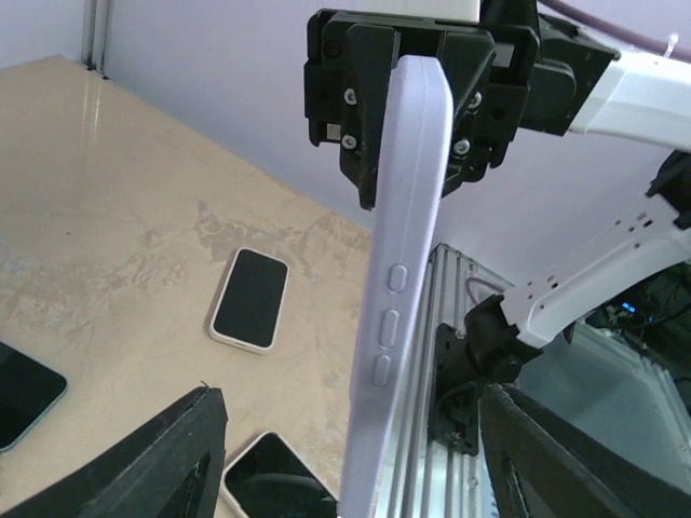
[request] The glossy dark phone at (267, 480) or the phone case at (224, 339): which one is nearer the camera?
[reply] The glossy dark phone.
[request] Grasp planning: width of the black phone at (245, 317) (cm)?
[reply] 7.6cm.
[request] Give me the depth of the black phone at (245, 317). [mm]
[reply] 496mm.
